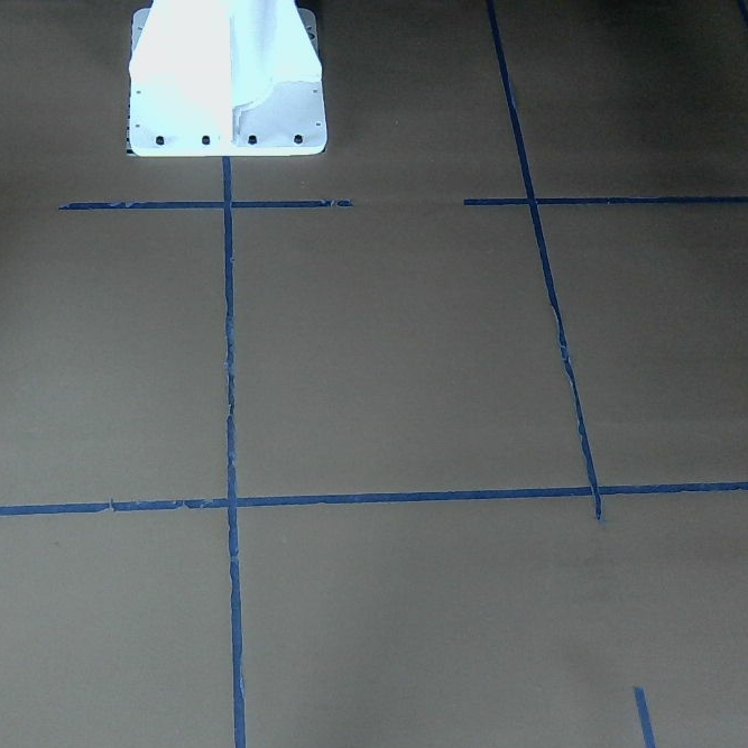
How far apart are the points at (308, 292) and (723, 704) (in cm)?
62.4
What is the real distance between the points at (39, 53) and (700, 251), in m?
0.93
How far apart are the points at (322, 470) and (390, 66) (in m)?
0.63
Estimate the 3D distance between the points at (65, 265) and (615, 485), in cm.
69.4
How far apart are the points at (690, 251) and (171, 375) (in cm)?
68.7
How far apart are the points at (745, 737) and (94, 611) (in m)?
0.65
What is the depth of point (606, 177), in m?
1.04
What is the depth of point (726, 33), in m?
1.18
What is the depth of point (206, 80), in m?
1.01
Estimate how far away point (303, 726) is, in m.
0.75
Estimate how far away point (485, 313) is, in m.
0.95
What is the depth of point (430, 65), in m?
1.12
